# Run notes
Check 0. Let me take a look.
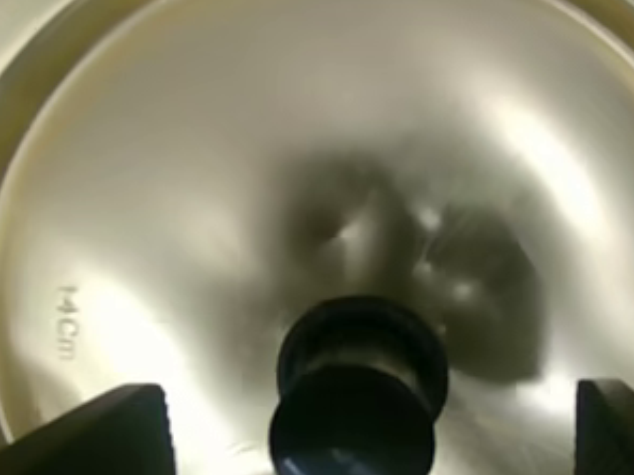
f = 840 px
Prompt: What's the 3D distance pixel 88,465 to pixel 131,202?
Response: 2.0 in

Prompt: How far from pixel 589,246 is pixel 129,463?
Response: 3.1 in

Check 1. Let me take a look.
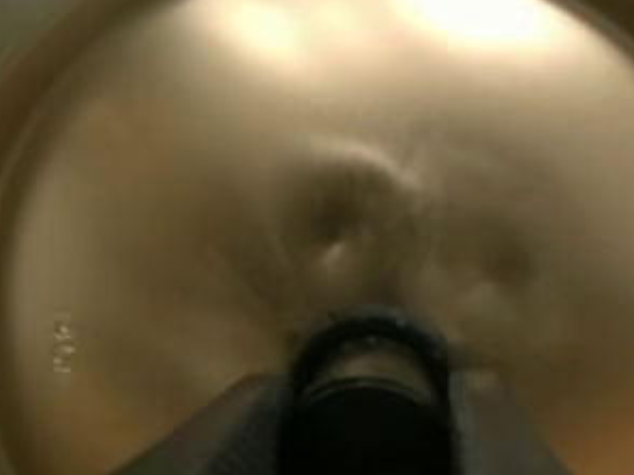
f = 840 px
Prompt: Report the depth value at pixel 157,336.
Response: 6.1 in

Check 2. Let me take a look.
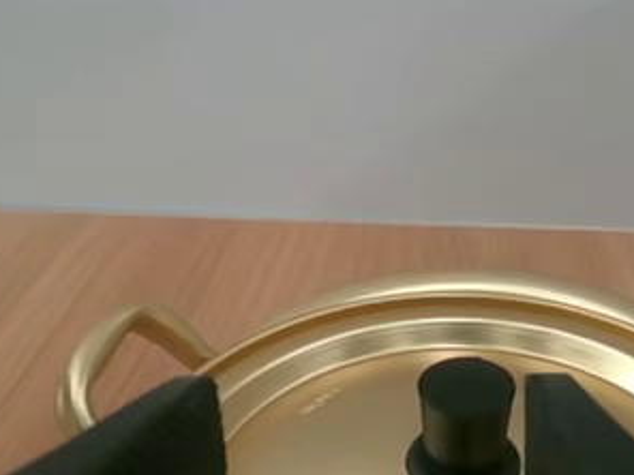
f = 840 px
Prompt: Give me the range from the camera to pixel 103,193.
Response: 18.4 in

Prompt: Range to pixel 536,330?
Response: 10.3 in

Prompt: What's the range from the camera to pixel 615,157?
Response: 15.8 in

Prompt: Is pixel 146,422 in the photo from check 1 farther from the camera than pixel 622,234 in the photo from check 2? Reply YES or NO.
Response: NO

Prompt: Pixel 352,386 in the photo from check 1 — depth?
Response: 4.6 in

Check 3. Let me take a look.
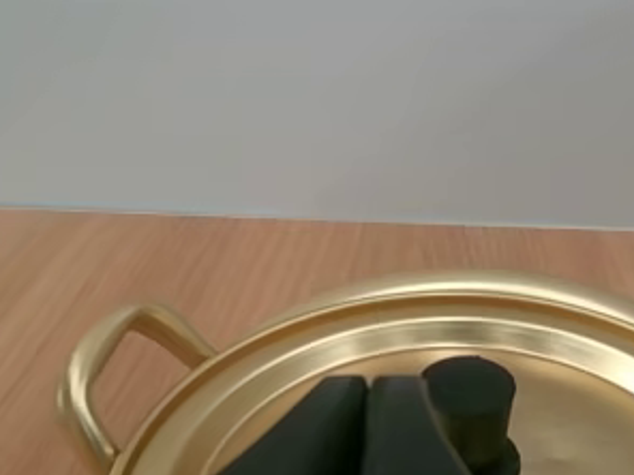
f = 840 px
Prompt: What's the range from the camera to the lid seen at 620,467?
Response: 8.2 in

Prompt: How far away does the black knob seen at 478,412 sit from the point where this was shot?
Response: 7.7 in

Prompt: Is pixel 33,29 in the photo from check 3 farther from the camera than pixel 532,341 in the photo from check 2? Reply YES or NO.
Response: YES

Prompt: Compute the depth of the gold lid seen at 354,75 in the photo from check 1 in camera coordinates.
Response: 5.6 in

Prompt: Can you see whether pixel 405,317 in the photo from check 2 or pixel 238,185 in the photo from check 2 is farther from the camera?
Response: pixel 238,185 in the photo from check 2

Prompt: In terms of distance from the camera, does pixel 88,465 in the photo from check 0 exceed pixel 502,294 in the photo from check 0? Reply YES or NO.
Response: NO

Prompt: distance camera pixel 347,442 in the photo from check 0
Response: 4.6 in

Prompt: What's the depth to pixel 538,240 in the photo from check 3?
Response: 16.5 in

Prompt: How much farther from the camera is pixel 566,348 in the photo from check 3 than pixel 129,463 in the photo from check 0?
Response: 5.3 in

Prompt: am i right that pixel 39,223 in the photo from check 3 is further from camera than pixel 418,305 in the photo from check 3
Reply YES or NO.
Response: YES

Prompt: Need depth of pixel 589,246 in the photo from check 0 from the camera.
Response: 5.3 in

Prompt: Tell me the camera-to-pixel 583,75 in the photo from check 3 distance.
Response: 15.0 in

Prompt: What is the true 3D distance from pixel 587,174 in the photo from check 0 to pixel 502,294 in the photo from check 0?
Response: 1.0 in

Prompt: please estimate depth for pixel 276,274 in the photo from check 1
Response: 5.8 in

